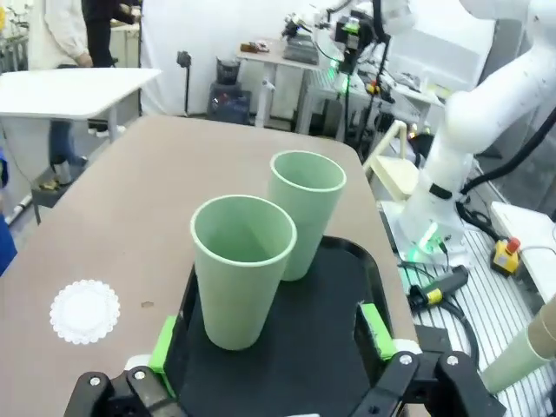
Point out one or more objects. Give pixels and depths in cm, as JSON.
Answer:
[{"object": "bare coaster", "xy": [83, 311], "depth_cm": 32.2}]

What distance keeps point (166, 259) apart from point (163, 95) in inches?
100.22

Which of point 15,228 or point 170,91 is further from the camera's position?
point 170,91

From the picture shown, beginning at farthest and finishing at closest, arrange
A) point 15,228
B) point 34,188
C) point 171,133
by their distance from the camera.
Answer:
point 15,228 → point 34,188 → point 171,133

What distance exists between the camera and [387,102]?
205.0 centimetres

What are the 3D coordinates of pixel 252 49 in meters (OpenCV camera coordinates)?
(-0.152, -1.040, 1.822)

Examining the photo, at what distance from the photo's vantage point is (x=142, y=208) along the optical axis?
19.34 inches

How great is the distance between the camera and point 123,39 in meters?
2.44

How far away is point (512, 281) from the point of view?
27.59 inches

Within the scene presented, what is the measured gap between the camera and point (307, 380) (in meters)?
0.31

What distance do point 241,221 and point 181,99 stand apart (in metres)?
2.66

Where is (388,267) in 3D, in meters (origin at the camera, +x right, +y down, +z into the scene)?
(0.179, 0.087, 0.474)

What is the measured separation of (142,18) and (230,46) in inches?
31.87

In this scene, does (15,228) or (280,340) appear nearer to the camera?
(280,340)

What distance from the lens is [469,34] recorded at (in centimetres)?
256.9

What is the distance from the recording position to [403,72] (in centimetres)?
194.3

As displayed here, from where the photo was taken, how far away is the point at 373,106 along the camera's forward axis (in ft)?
6.93

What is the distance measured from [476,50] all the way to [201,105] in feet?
9.98
